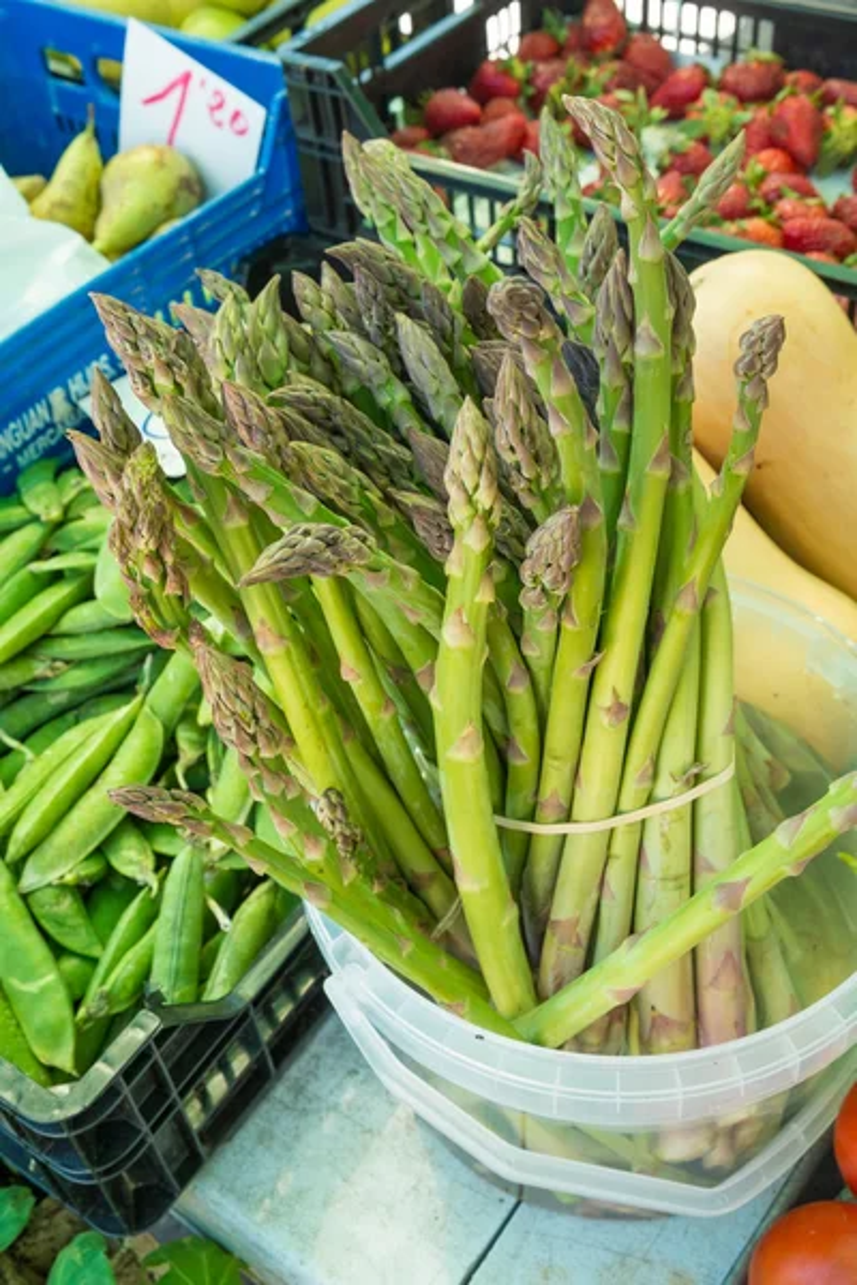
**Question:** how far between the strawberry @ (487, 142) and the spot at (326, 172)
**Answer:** 13.9 cm

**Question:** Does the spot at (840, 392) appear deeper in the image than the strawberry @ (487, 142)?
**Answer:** No

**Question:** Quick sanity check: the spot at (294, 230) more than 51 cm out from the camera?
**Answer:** Yes

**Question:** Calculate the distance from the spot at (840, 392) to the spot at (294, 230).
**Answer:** 30.4 cm

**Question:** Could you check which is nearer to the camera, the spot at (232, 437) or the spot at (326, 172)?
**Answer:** The spot at (232, 437)

